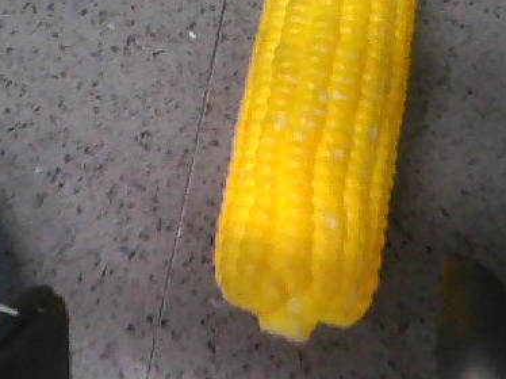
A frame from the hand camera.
<question>Is the corn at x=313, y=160 positioned to the left or right of the gripper in this frame?</question>
<answer>right</answer>
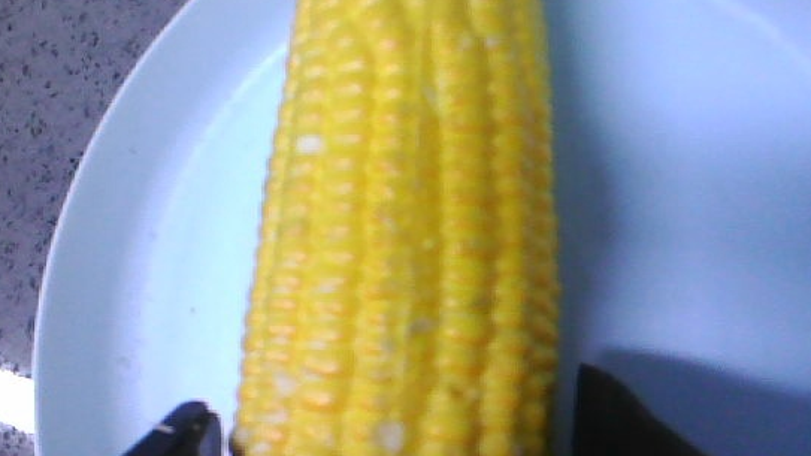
<question>Is the plate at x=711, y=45 positioned to the left or right of the gripper in this frame?</question>
<answer>right</answer>
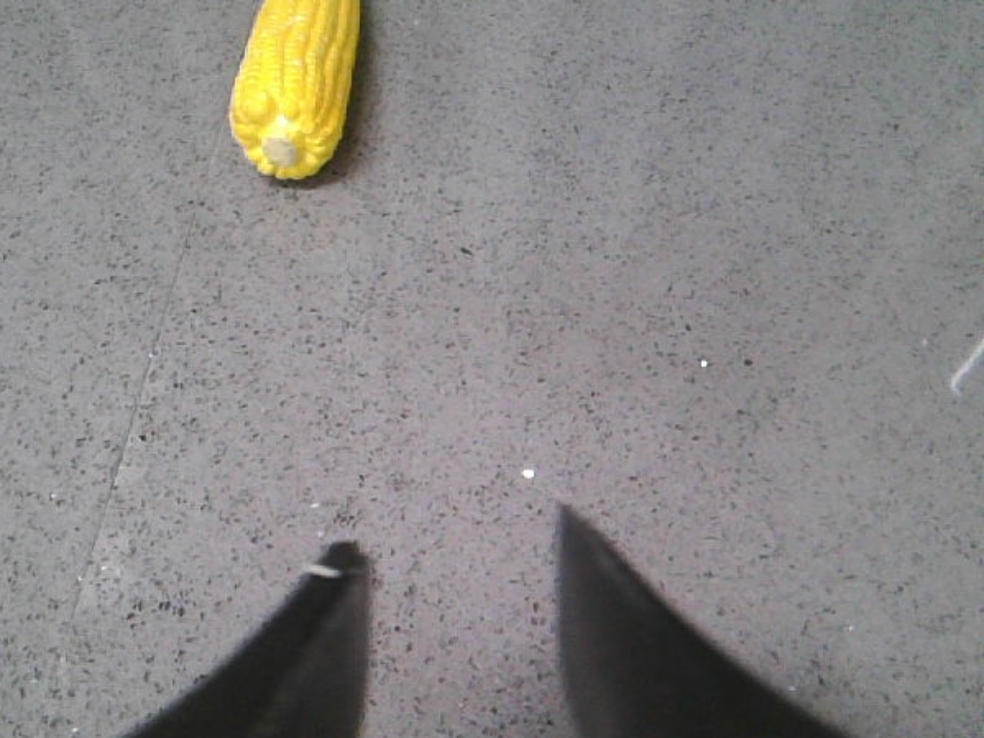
<question>Is the corn positioned to the left or right of the gripper in this frame?</question>
<answer>left</answer>
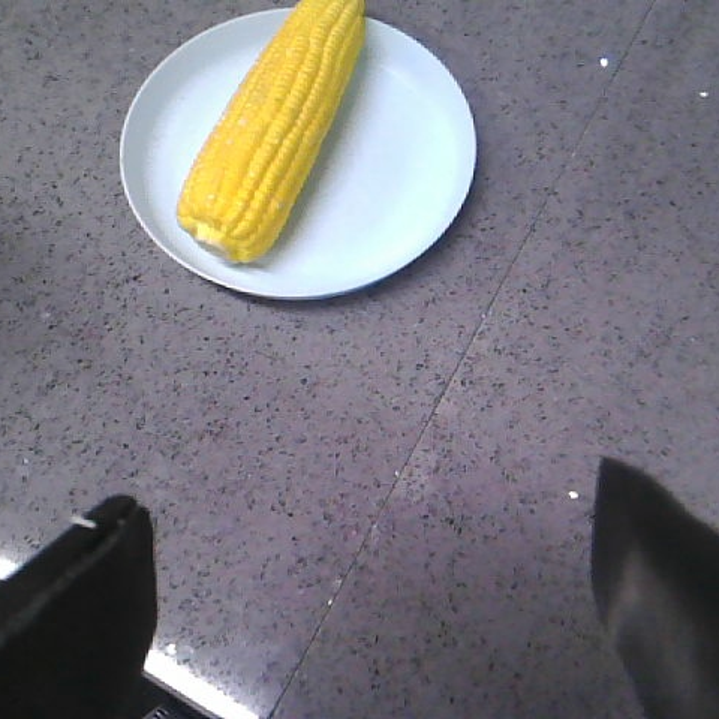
<question>Is the corn positioned to the left or right of the gripper in this frame?</question>
<answer>left</answer>
